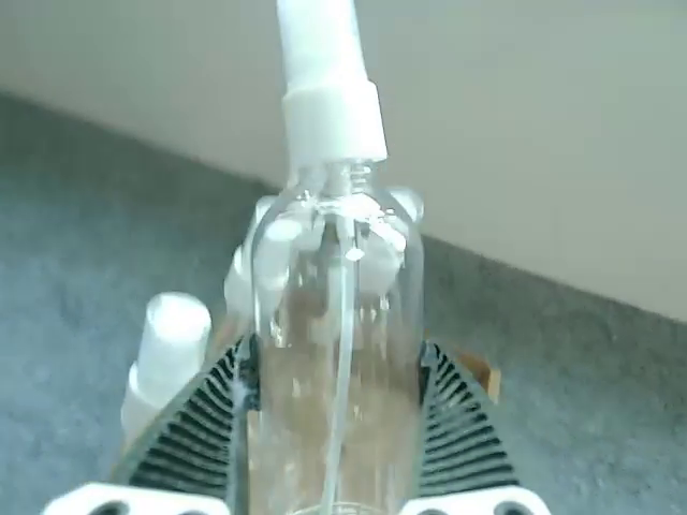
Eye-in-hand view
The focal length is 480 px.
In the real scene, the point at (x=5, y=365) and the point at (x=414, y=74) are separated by 12.8 inches, point to point.
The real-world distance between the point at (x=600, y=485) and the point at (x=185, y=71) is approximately 17.0 inches.
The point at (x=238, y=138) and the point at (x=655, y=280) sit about 14.4 inches from each other.
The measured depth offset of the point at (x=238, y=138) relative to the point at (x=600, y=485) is 6.5 inches.
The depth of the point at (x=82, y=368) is 11.3 inches.
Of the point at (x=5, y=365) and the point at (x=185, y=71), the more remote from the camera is the point at (x=185, y=71).
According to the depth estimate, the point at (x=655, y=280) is 14.9 inches from the camera.
